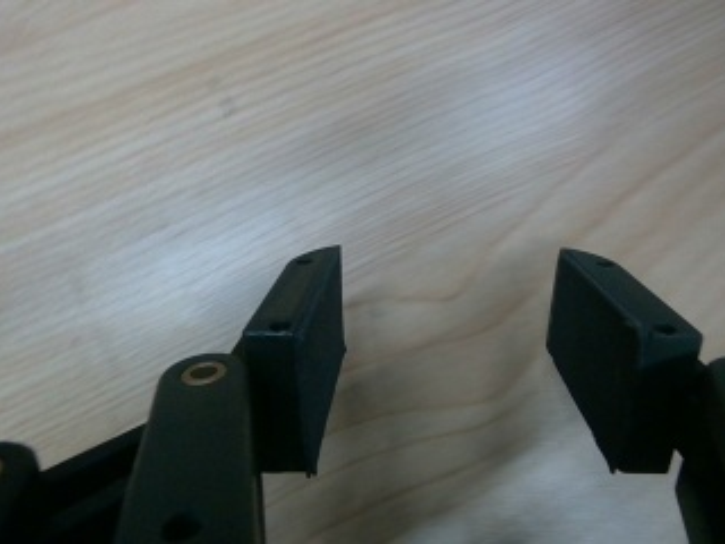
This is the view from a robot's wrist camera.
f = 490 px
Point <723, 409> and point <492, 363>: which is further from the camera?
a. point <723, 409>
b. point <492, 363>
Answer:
b. point <492, 363>
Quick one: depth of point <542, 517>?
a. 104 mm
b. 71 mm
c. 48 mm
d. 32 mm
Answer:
a. 104 mm
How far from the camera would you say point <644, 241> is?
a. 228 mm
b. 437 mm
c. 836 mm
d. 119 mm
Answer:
d. 119 mm
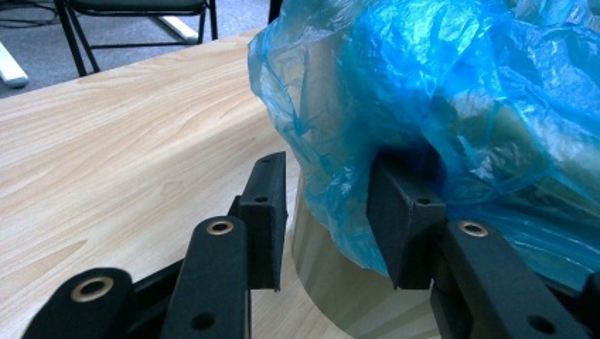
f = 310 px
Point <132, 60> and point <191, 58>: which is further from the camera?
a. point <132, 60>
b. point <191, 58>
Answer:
a. point <132, 60>
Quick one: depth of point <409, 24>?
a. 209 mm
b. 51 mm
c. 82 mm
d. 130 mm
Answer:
c. 82 mm
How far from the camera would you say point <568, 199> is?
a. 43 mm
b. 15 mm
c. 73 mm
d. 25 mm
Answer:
c. 73 mm
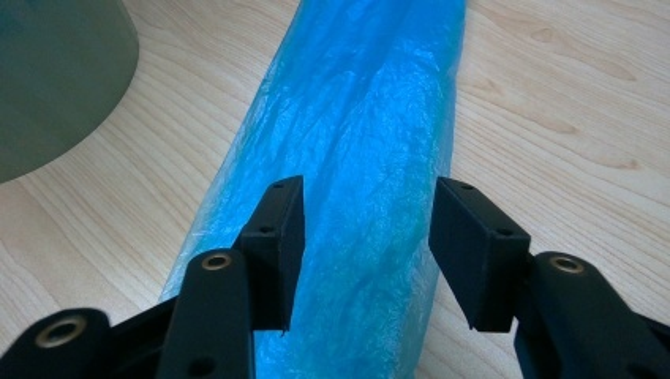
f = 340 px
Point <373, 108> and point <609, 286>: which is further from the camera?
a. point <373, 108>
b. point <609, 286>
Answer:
a. point <373, 108>
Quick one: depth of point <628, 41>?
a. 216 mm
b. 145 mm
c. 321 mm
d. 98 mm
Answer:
a. 216 mm
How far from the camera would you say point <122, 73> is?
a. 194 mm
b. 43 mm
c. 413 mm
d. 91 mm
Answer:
a. 194 mm
